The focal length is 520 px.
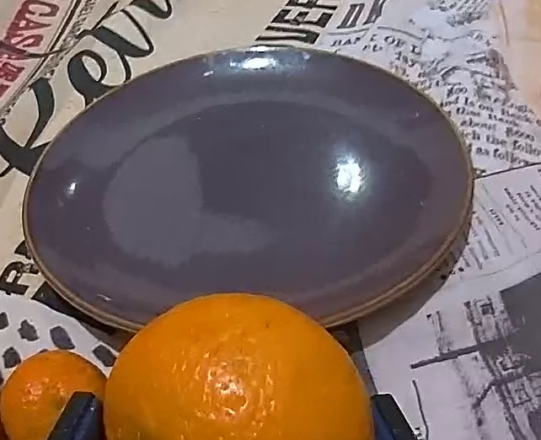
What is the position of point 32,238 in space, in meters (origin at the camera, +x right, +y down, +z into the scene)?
(-0.095, 0.006, 0.193)

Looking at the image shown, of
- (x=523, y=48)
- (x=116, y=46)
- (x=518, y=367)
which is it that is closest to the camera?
(x=518, y=367)

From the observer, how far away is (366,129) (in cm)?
24.3

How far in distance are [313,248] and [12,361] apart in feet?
0.403

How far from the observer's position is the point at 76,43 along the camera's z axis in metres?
0.373

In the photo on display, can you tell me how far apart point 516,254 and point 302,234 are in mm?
87

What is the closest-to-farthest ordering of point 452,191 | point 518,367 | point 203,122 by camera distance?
point 518,367 < point 452,191 < point 203,122

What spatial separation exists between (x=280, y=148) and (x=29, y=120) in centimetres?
16.8

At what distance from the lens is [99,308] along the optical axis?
0.167 metres

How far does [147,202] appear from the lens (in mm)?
226

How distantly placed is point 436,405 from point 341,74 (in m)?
0.179

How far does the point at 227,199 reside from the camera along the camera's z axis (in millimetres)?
223

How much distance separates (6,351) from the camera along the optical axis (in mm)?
177

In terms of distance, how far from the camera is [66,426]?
9.3 cm

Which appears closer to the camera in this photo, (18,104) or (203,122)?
(203,122)

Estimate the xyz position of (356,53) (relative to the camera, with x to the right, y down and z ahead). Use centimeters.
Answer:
(5.5, -10.6, 31.9)

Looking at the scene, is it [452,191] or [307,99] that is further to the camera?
[307,99]

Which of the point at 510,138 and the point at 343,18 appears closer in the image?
the point at 510,138

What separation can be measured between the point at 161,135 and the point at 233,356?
0.603 feet

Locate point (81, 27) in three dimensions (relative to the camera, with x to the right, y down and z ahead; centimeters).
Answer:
(-15.5, -16.6, 39.8)

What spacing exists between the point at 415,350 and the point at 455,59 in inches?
8.00

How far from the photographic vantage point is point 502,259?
0.624ft

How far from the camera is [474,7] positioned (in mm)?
338
